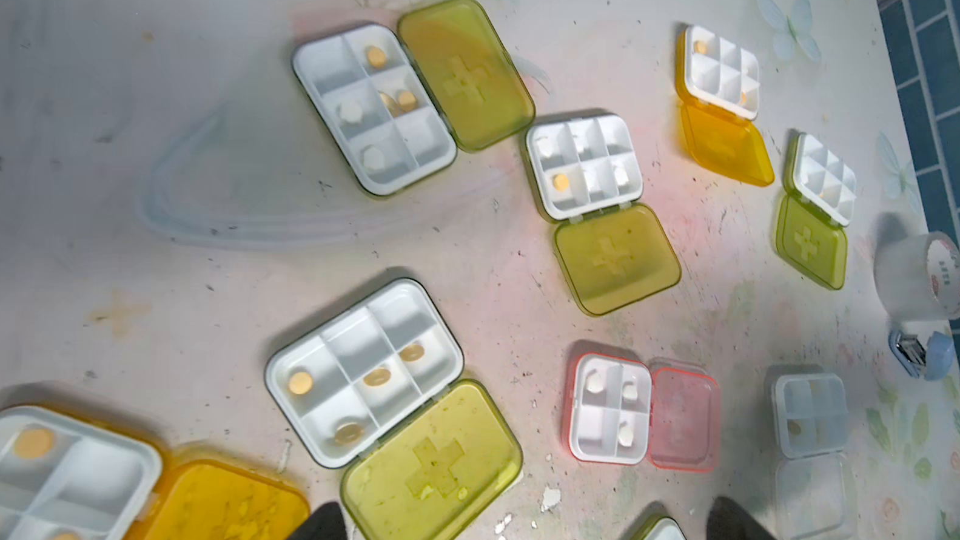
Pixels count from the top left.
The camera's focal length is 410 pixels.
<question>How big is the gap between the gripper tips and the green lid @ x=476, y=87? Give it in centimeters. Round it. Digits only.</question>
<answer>27</answer>
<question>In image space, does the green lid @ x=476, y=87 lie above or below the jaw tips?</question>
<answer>above</answer>
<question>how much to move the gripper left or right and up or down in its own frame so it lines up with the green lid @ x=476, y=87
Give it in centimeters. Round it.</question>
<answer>left by 4, then up by 7</answer>
